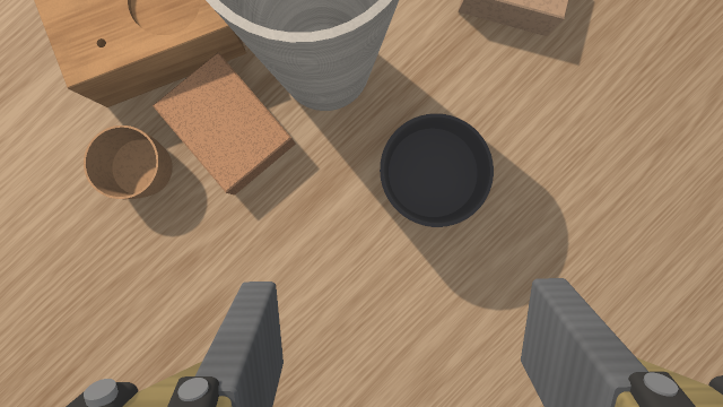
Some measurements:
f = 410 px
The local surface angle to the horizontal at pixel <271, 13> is 84°.
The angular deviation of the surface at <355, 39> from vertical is 6°.
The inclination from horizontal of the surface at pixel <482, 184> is 70°.
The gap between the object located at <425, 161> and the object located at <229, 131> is 4.9 cm.
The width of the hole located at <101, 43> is 0.5 cm.
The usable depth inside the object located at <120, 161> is 2.0 cm.
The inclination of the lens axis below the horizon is 87°.
